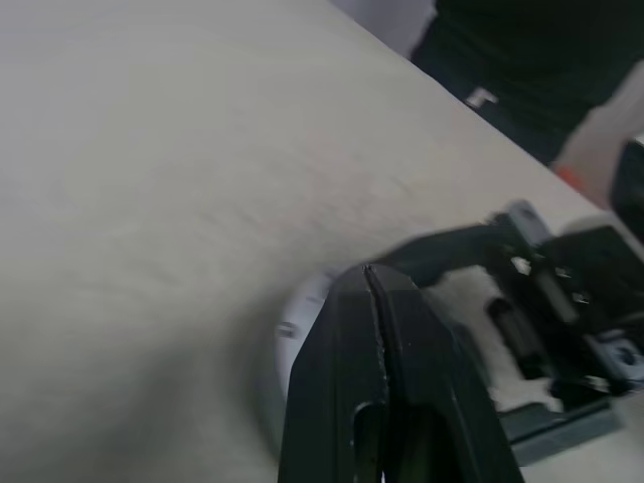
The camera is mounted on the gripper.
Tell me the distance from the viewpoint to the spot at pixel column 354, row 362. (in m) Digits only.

0.063

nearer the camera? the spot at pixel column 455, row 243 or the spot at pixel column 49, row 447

spot at pixel column 49, row 447

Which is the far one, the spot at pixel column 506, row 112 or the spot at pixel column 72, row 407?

spot at pixel column 506, row 112

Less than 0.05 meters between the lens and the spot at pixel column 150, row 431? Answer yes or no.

no

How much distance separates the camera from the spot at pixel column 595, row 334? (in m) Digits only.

0.124

